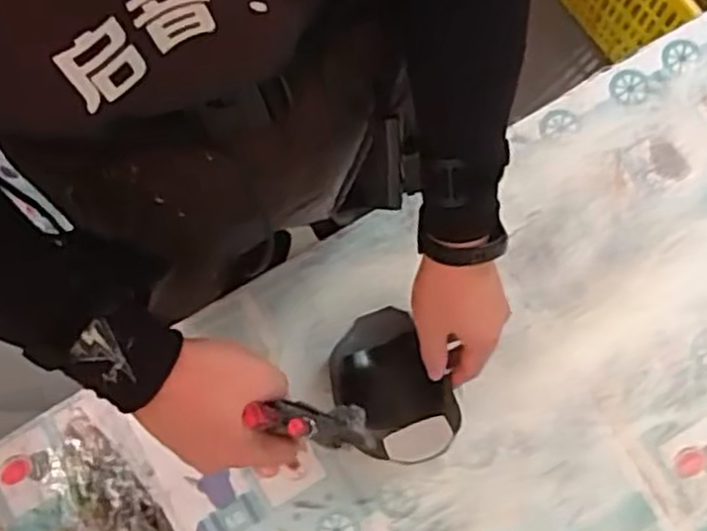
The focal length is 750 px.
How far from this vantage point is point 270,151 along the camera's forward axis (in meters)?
0.481

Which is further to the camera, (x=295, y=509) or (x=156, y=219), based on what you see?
(x=295, y=509)

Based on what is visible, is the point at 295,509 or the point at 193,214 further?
the point at 295,509

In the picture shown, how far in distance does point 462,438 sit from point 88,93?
1.621 feet

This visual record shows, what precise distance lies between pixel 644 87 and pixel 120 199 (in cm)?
54.8

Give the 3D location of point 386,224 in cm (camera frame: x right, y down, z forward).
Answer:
(3.3, -4.1, 74.8)

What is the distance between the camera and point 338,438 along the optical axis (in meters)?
0.523

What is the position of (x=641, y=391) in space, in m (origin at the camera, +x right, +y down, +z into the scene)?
(0.273, 0.120, 0.715)

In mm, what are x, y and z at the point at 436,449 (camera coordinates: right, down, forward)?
(76, 168, 689)

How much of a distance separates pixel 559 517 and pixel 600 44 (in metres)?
1.156

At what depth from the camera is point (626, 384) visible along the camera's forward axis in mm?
714

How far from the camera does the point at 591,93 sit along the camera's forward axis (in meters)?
0.782

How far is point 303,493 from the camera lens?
0.702m

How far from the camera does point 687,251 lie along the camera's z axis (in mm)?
741

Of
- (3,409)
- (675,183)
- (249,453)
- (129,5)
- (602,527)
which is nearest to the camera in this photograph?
(129,5)

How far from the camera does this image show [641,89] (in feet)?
2.557

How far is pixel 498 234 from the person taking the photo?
0.579 m

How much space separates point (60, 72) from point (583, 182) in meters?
0.565

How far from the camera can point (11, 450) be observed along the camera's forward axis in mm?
724

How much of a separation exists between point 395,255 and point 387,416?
159mm

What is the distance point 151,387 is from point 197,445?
61mm

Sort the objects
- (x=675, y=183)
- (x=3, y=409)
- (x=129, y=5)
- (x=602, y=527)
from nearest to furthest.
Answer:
(x=129, y=5) → (x=602, y=527) → (x=675, y=183) → (x=3, y=409)

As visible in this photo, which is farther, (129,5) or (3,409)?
(3,409)
